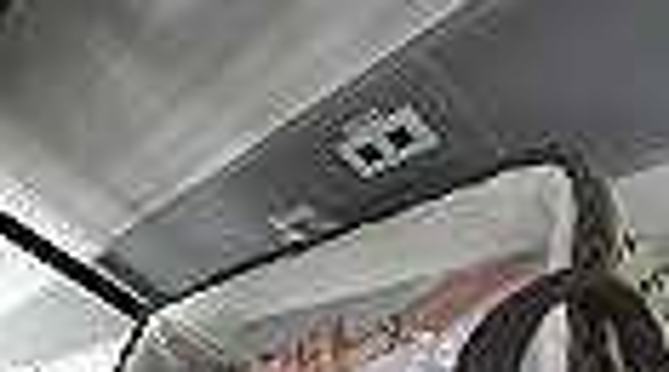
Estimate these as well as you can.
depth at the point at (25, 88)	20.5 in
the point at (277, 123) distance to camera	16.9 in
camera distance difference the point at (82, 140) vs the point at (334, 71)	6.9 in
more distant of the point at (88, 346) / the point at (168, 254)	the point at (88, 346)
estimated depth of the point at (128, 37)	16.7 in
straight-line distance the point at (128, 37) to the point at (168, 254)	9.7 in
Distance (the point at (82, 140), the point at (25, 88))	2.7 in
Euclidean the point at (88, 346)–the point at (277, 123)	31.6 in
